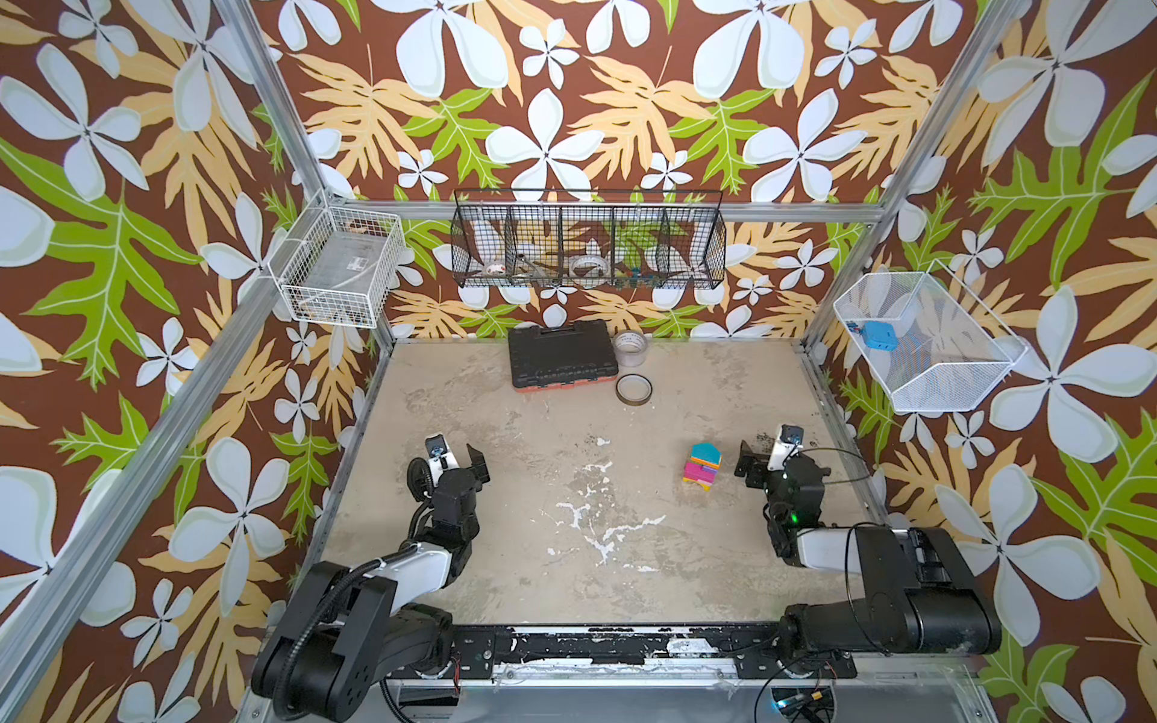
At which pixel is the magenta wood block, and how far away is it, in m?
(691, 471), 0.917 m
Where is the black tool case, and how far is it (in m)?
(542, 358), 1.134 m
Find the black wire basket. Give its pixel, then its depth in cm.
(531, 238), 100.7 cm
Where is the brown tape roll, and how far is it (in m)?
(630, 390), 1.117 m
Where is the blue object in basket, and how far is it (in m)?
(878, 335), 0.875 m
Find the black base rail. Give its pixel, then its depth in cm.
(757, 653), 75.5 cm
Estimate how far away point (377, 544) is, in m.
0.88
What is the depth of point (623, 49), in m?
0.74
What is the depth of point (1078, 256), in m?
0.59
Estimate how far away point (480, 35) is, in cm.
72.0
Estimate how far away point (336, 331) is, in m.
1.01
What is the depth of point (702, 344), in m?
1.22
